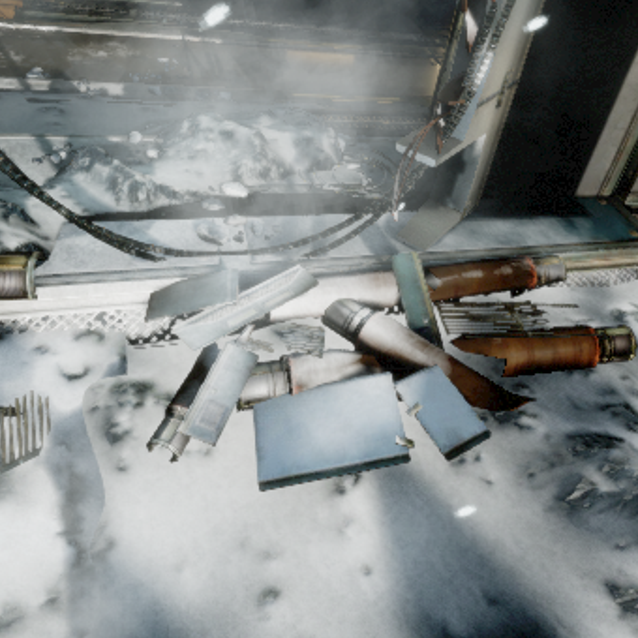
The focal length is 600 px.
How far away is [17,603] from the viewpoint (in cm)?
280

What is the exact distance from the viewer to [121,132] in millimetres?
5768

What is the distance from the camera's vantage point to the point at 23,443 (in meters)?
3.27

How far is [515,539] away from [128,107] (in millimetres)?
5404

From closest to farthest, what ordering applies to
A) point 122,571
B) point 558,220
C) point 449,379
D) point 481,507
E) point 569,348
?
point 122,571
point 481,507
point 449,379
point 569,348
point 558,220

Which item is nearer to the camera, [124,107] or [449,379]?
[449,379]

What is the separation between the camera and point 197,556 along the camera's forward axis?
3.09m

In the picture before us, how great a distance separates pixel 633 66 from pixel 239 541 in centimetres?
440

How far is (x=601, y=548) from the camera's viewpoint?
117 inches

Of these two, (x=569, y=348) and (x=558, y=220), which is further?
(x=558, y=220)

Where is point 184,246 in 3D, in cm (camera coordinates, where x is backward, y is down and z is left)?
(-411, -49, 86)

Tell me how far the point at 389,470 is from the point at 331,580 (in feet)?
2.23

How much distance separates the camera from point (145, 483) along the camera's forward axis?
3.29 meters

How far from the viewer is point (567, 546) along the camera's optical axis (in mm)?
3047

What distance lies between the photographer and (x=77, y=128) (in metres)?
5.76

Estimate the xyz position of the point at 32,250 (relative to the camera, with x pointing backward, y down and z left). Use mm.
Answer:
(-3795, -424, 1655)

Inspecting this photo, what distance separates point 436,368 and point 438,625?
52.6 inches

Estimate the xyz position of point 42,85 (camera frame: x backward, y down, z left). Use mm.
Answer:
(-6359, -2393, 2753)

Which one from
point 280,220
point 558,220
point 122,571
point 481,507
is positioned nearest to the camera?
point 122,571

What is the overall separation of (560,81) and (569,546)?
3324 mm

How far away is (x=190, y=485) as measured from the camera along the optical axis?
10.9ft

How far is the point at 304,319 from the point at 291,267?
14.3 inches

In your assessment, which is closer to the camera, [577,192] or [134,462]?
[134,462]
